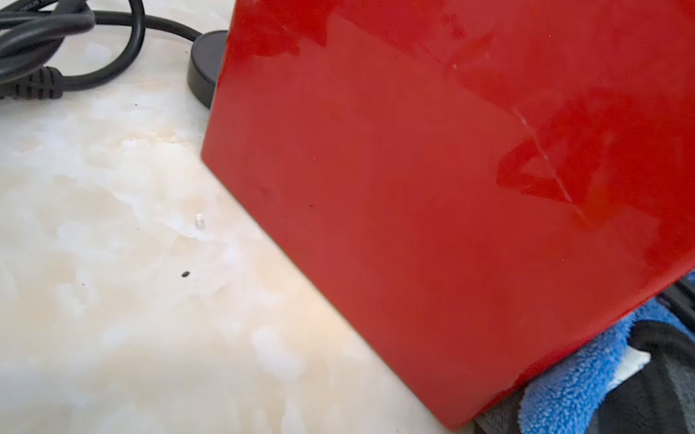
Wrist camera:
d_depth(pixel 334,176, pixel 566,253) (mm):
49
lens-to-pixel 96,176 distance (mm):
210
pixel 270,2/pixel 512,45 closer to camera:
pixel 512,45
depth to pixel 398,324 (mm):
184
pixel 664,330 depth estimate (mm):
136
